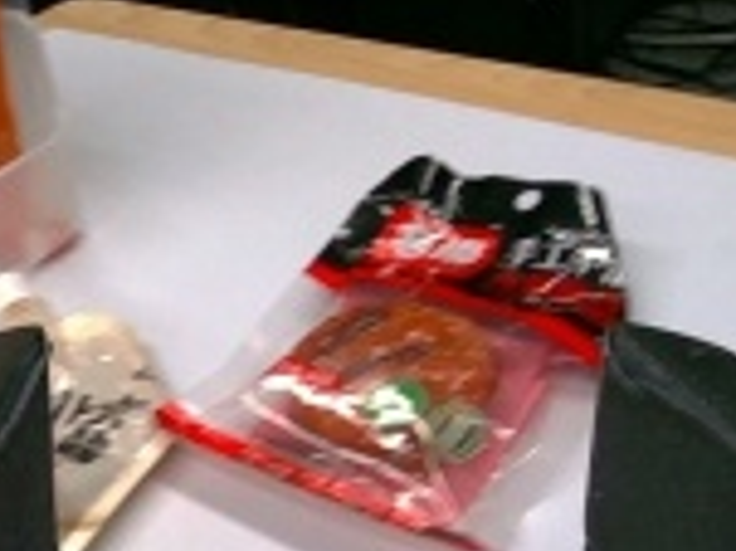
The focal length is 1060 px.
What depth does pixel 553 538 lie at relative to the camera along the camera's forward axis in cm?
28.5

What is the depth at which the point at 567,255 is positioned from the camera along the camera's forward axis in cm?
35.3

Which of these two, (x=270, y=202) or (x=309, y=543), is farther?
(x=270, y=202)

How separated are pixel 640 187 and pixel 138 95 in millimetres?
270

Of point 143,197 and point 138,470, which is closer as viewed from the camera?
point 138,470

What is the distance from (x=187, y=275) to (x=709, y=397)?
0.338 meters

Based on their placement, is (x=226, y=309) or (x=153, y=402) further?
(x=226, y=309)

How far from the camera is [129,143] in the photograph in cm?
51.1

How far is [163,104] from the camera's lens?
54.0 centimetres

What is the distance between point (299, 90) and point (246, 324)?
185 mm

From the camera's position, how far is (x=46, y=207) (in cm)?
41.6

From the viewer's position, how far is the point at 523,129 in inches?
18.37

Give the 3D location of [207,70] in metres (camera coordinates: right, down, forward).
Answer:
(-0.087, -0.109, 0.565)

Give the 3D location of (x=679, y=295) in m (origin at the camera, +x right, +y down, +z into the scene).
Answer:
(0.100, 0.007, 0.361)

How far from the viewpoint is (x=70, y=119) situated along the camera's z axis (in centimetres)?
54.2

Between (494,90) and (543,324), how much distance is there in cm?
23.3

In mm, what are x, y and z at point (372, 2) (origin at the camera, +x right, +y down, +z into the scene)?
(1, -454, 1810)

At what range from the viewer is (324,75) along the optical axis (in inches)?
22.76

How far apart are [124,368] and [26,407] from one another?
26.7cm

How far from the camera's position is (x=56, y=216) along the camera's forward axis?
1.391ft

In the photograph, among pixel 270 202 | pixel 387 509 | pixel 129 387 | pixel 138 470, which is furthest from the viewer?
pixel 270 202

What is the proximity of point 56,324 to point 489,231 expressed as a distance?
0.155m

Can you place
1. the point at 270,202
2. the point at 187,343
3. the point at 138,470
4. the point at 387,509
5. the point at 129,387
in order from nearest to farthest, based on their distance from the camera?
the point at 387,509 < the point at 138,470 < the point at 129,387 < the point at 187,343 < the point at 270,202
